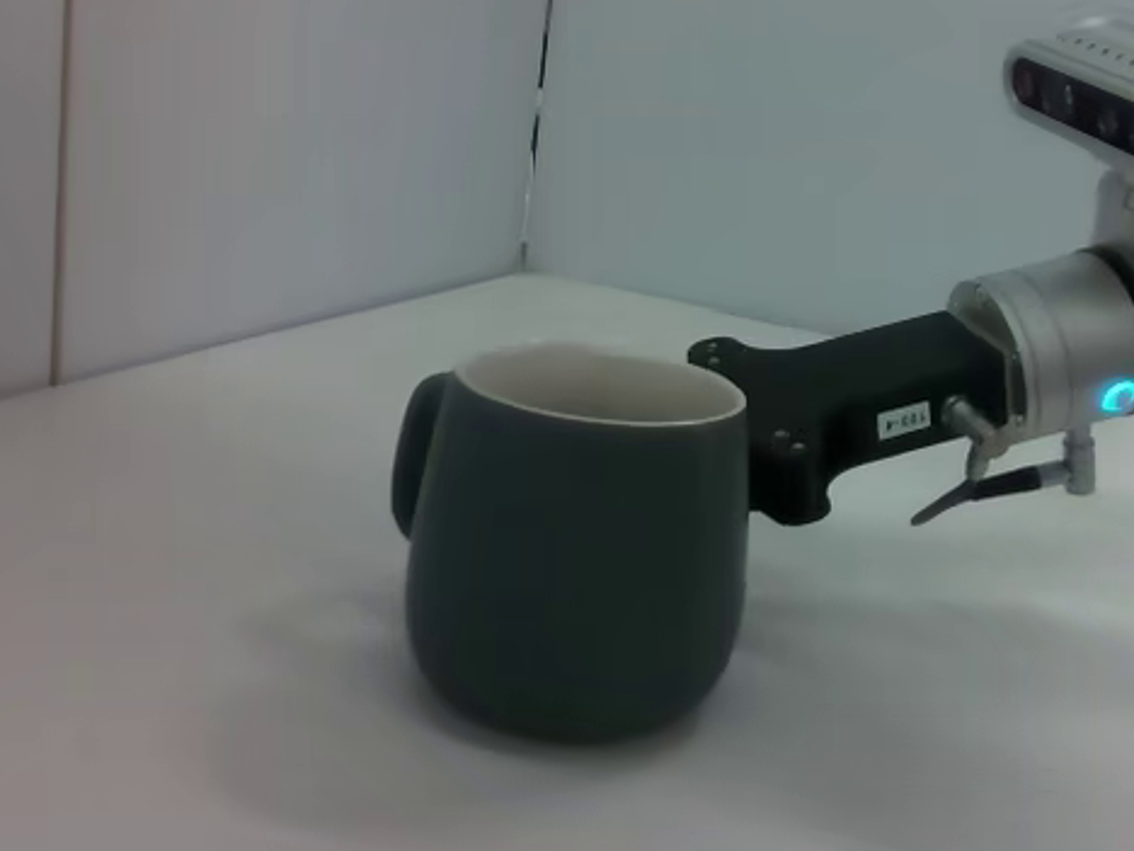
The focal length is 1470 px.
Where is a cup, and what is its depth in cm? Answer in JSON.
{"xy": [568, 478], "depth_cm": 37.6}
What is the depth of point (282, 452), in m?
0.578
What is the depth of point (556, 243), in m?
0.980
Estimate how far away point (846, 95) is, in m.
0.891
